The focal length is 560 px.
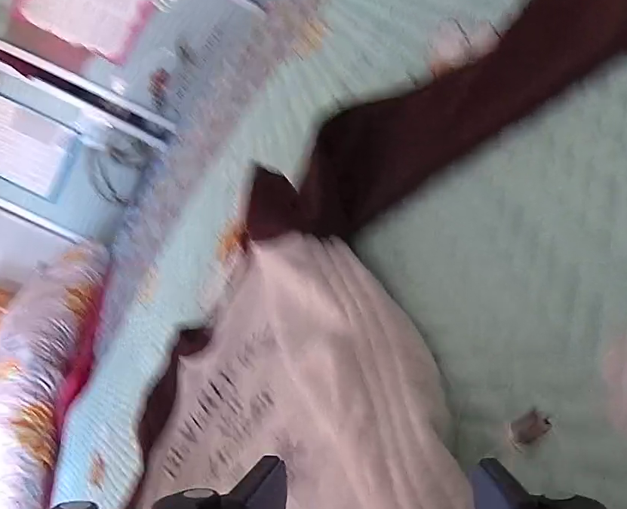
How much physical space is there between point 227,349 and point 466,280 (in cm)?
31.3

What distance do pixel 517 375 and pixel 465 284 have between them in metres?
0.07

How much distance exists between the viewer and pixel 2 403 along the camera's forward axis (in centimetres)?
125.7

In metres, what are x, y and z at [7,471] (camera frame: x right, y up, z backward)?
(-0.744, -0.476, -1.112)

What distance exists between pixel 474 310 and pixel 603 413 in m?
0.10

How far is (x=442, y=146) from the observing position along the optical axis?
0.35m

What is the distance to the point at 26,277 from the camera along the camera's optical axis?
7.921 ft

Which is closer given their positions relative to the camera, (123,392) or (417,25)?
(417,25)

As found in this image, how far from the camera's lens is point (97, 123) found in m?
2.54

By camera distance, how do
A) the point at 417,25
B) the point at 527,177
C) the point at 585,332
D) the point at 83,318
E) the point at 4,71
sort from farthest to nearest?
the point at 4,71, the point at 83,318, the point at 417,25, the point at 527,177, the point at 585,332

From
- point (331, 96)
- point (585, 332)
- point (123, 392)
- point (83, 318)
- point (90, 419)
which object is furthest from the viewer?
point (83, 318)

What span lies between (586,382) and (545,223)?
0.09 metres

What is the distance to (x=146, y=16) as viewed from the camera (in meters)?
2.31

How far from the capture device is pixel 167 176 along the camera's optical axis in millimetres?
1608

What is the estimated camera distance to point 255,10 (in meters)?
2.35

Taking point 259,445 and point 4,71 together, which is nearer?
point 259,445

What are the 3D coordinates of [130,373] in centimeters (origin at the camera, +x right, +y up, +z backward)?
(-33.7, -20.7, -97.0)

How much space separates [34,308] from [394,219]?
1.49 m

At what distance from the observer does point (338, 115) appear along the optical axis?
46.5 centimetres

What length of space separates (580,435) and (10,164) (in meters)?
2.95

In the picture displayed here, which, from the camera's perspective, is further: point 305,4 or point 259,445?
point 305,4

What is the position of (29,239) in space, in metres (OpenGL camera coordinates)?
(-1.464, 0.121, -2.623)

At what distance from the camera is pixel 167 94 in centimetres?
252.5
